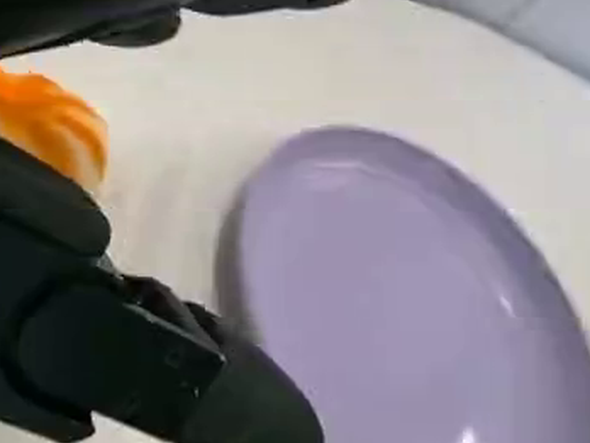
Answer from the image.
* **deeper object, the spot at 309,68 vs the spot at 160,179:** The spot at 309,68
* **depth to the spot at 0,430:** 21.2 cm
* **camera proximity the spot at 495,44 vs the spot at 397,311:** The spot at 397,311
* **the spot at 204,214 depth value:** 31.2 cm
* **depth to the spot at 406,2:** 57.7 cm
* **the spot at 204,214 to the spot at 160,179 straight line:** 2.7 cm
